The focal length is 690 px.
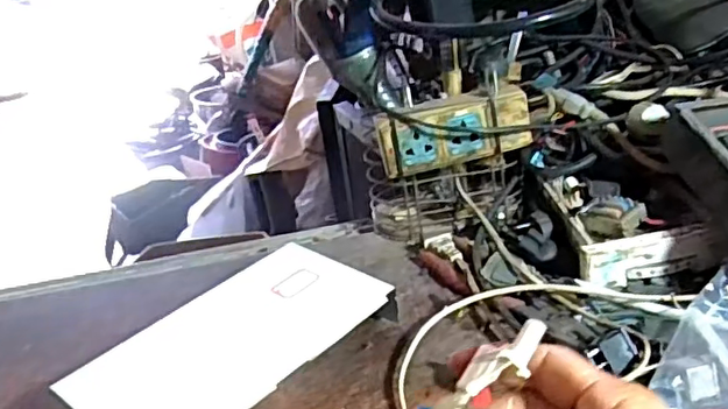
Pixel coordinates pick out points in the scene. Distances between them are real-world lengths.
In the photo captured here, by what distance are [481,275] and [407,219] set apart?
0.126 metres

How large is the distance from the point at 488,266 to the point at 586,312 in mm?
99

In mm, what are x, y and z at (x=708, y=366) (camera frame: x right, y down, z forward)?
(227, 107, 442)

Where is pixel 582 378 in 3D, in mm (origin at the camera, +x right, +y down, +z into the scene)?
(91, 72, 284)

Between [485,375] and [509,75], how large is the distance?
0.429 m

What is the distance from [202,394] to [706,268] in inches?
16.23

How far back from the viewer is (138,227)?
89.11 inches

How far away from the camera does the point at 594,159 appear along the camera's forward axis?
0.641 metres

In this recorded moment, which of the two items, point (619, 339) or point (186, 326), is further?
point (186, 326)

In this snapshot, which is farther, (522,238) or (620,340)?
(522,238)

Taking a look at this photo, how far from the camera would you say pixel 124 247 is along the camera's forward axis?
2.304m

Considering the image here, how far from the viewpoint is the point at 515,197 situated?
0.697 m

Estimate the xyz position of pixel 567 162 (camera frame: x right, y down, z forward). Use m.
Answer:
(0.198, -0.041, 0.659)

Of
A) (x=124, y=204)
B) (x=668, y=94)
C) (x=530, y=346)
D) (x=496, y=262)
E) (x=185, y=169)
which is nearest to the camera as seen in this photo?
(x=530, y=346)

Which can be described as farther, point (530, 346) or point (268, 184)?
point (268, 184)

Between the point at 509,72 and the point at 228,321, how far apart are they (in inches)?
13.61

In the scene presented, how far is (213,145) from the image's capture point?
2728 millimetres

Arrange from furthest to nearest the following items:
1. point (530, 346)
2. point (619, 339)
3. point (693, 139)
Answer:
point (693, 139) → point (619, 339) → point (530, 346)

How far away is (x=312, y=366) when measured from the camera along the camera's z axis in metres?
0.543

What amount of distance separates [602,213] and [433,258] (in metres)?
0.155

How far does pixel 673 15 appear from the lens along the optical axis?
80.2 cm

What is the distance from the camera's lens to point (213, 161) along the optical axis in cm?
272.5

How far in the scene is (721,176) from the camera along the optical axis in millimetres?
513
